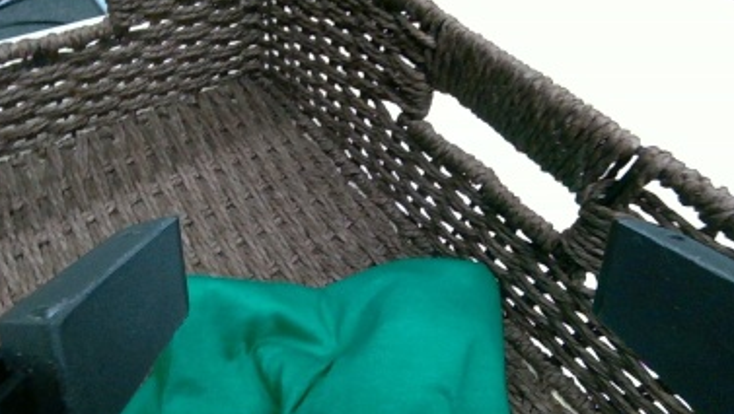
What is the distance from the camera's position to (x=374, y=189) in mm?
255

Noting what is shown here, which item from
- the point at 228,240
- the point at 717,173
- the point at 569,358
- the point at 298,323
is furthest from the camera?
the point at 717,173

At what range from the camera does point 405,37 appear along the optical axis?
7.15 inches

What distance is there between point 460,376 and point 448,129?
0.193 metres

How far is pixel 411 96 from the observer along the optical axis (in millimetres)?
191

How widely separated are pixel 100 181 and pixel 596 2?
1.670 feet

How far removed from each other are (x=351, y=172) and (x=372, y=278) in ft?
0.316

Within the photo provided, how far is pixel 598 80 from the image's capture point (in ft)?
1.210

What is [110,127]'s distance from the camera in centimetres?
26.2

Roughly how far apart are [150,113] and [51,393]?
257 millimetres

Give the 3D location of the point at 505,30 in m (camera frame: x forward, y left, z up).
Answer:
(0.406, -0.132, 0.170)

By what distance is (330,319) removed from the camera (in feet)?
0.587

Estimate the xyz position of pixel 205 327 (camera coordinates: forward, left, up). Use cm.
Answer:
(15.3, 5.9, -4.4)

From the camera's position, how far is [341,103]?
24.6cm

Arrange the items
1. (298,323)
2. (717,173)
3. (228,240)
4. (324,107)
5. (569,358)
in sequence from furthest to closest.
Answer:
(717,173), (324,107), (228,240), (569,358), (298,323)

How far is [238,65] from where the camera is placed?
0.290 metres

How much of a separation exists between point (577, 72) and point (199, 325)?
1.206 feet

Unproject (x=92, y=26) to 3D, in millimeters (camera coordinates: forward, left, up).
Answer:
(218, 147, 97)

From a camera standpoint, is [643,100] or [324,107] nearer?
[324,107]

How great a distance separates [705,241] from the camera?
12.6 cm

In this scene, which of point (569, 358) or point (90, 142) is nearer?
point (569, 358)

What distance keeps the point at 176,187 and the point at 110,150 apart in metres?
0.052

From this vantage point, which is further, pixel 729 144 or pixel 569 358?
pixel 729 144
